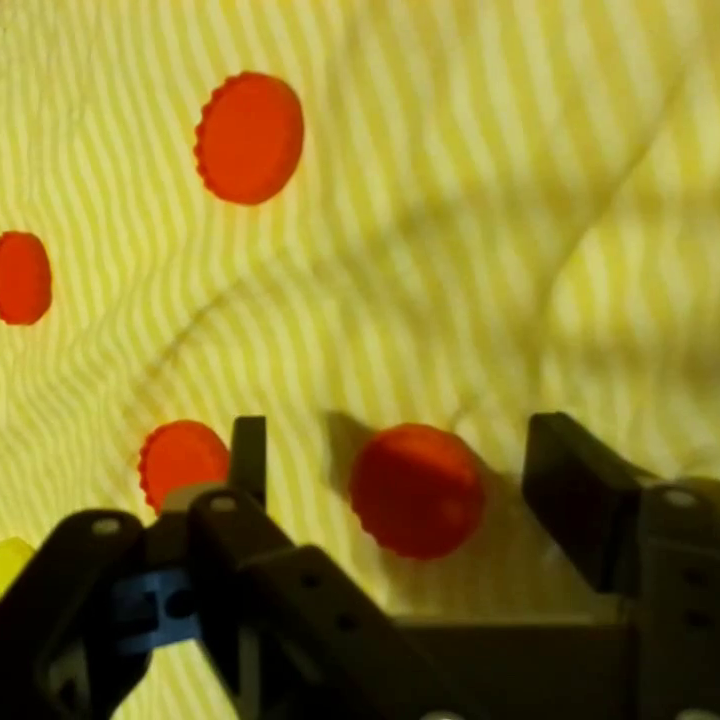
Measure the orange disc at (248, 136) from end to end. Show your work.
Actual size ≈ 3.2 cm
Endpoints: (234, 202), (263, 75)
Size in pixels = √((263 − 234)² + (202 − 75)²) = 130 px
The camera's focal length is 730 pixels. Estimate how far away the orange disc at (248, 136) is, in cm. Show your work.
Depth = focal length × actual size / size in pixels = 730 × 3.2 / 130 = 18.0 cm
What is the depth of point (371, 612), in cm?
8.9
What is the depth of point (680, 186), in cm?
13.2
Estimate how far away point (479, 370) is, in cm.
15.8
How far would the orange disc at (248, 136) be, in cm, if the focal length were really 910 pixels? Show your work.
Depth = focal length × actual size / size in pixels = 910 × 3.2 / 130 = 22.4 cm
